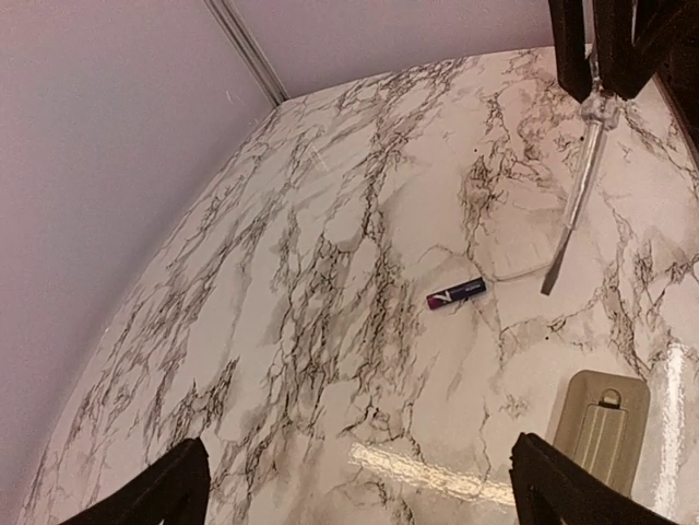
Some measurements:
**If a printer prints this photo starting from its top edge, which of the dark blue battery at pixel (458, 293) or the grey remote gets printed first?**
the dark blue battery

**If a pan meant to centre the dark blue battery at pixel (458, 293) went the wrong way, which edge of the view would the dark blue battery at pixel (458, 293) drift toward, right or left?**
right

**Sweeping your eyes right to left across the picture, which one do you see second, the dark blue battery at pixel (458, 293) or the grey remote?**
the dark blue battery

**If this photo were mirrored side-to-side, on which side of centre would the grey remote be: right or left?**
left

